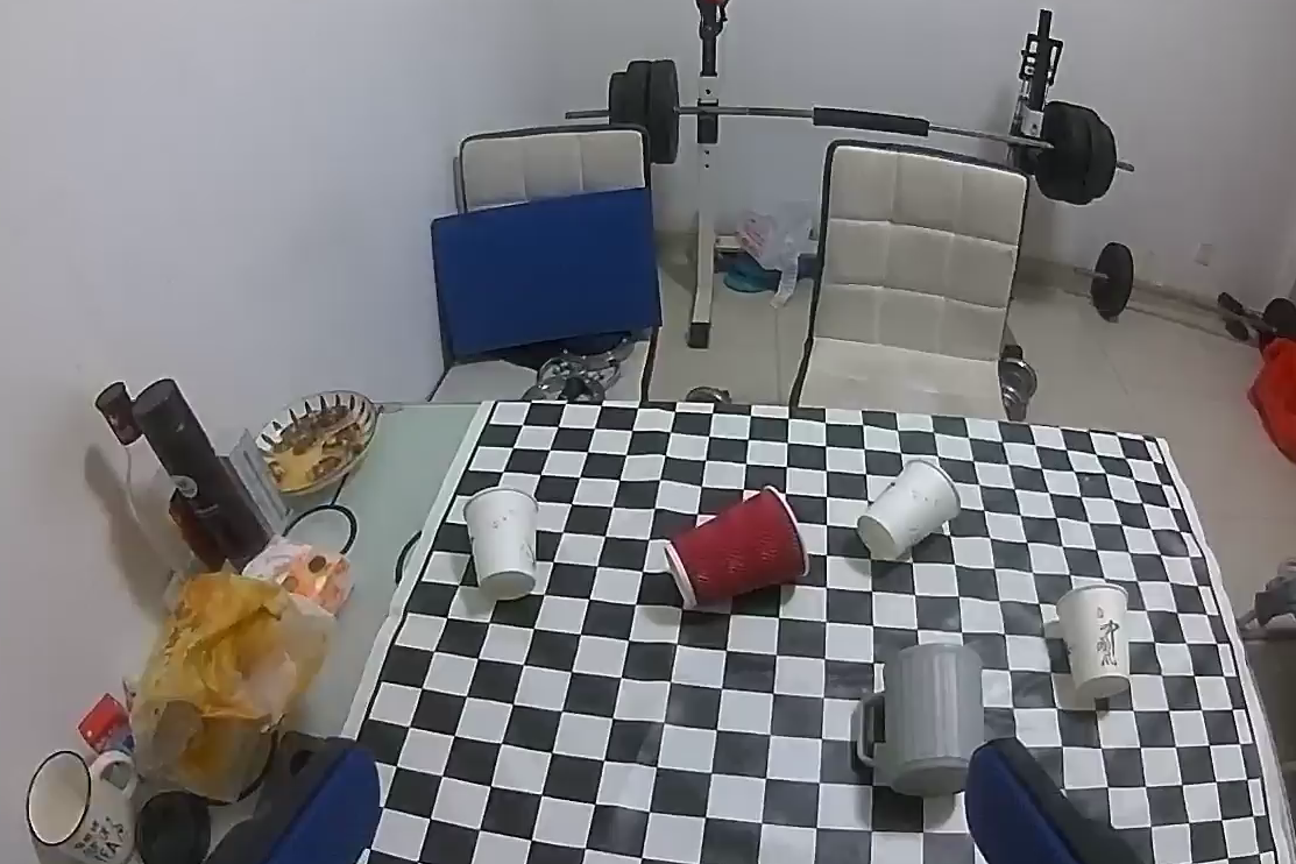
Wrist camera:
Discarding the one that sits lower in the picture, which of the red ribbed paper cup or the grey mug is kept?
The red ribbed paper cup.

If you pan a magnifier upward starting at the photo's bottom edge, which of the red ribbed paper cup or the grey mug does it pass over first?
The grey mug.

